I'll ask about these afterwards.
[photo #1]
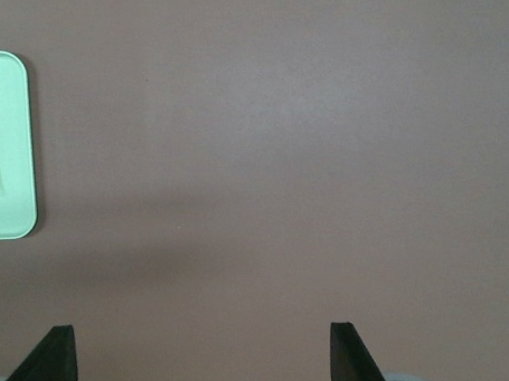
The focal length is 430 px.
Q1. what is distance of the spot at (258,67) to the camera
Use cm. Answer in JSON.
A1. {"estimate_cm": 60.7}

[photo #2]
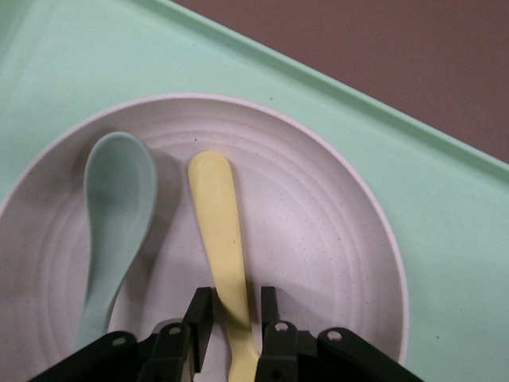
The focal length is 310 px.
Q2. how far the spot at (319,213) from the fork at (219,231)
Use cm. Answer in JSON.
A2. {"estimate_cm": 5.2}

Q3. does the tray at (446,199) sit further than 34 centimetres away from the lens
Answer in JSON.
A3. {"estimate": false}

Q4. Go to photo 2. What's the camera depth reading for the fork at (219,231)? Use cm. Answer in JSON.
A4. {"estimate_cm": 14.9}

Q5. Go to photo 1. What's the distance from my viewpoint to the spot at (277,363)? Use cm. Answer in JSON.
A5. {"estimate_cm": 66.1}

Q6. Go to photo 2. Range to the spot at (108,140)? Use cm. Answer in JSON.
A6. {"estimate_cm": 14.2}

